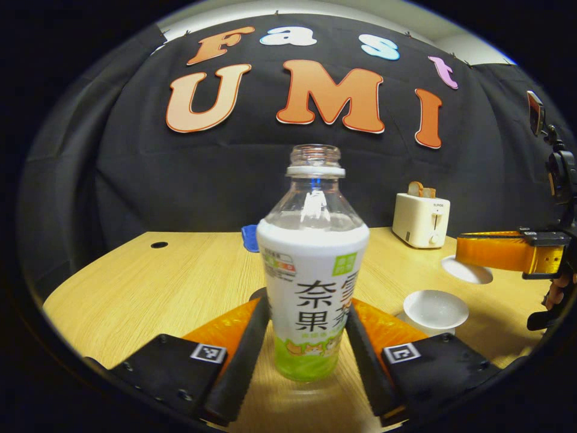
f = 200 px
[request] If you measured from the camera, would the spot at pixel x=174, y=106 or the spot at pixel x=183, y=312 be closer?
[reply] spot at pixel x=183, y=312
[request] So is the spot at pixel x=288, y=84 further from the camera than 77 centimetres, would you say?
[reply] no
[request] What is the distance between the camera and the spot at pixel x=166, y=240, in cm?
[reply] 49.1
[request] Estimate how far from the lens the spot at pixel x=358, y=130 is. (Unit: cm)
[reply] 51.9
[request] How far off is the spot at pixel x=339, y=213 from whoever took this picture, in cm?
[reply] 9.5
